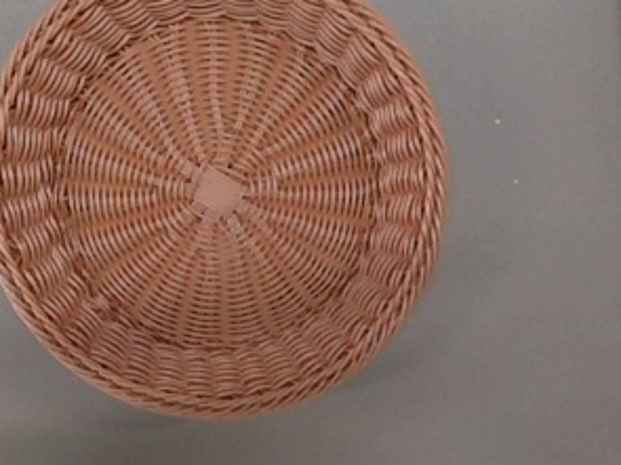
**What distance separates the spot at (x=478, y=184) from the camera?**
approximately 58.3 cm

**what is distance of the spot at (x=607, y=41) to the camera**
approximately 57.8 cm

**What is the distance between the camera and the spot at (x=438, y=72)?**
approximately 57.1 cm

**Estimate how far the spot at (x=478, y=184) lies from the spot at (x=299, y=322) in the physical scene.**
approximately 15.6 cm

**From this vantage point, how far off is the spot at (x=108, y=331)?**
approximately 54.8 cm

